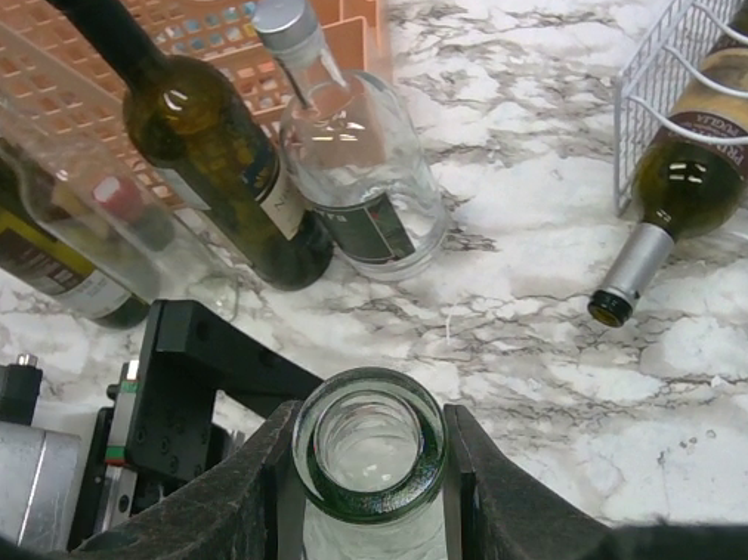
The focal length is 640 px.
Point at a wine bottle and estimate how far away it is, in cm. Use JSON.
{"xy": [692, 178], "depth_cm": 42.0}
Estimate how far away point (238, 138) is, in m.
0.41
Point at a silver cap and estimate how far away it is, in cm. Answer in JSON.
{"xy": [283, 21], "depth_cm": 33.7}
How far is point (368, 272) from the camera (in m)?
0.52
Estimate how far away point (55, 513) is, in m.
0.17
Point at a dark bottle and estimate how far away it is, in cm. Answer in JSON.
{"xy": [197, 133], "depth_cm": 38.5}
